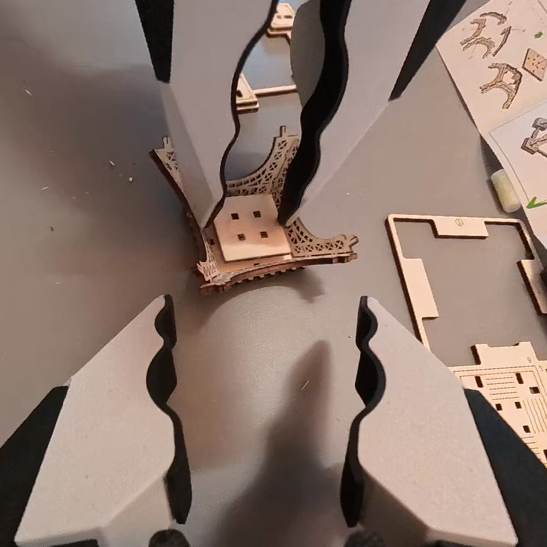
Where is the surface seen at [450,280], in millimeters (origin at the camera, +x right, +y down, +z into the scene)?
(93, 6, 206)

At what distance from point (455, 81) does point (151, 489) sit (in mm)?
324

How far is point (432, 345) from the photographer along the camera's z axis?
183mm

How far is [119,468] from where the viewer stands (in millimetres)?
65

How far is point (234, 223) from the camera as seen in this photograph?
7.01 inches

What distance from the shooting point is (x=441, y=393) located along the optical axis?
8.5 centimetres

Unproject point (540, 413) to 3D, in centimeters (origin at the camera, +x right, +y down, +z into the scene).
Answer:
(12.5, 6.7, 17.4)

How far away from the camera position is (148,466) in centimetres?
6.6

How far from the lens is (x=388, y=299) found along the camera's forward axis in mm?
191

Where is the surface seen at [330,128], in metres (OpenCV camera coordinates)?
(0.019, -0.048, 0.142)

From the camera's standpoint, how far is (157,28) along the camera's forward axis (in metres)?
0.106

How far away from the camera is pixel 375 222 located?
0.215m

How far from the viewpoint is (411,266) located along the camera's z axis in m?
0.202
